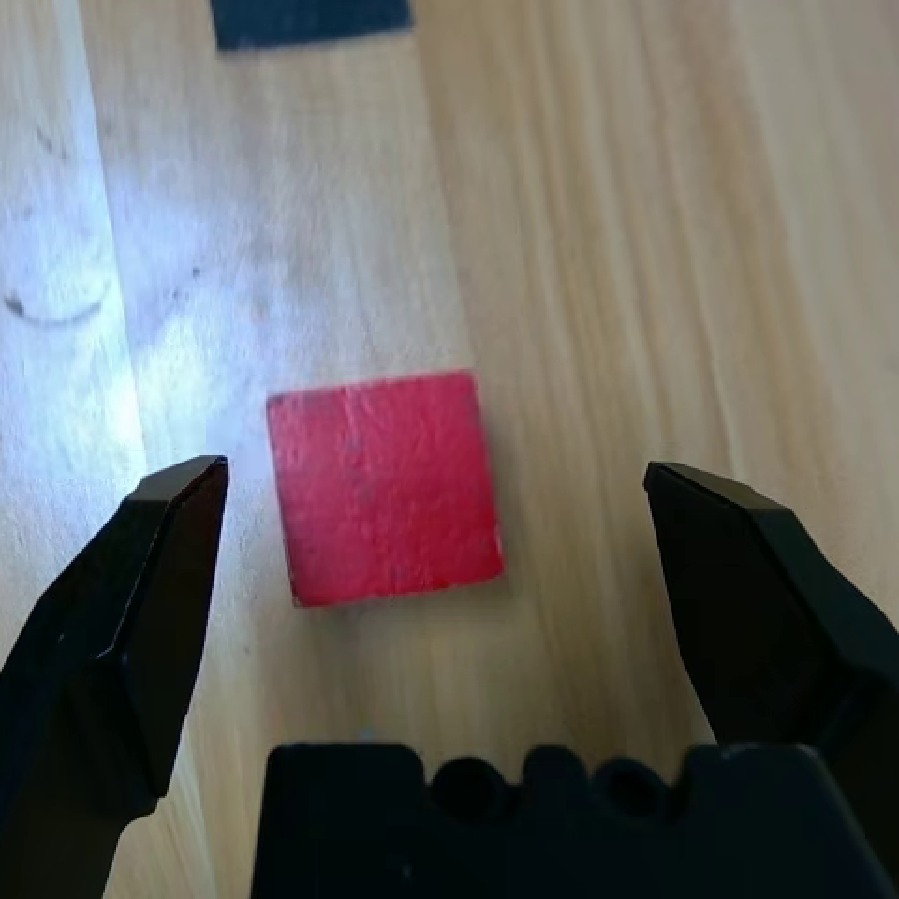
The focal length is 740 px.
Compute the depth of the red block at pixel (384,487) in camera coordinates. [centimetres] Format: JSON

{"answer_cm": 13.7}

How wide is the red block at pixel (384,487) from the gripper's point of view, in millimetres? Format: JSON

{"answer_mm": 40}

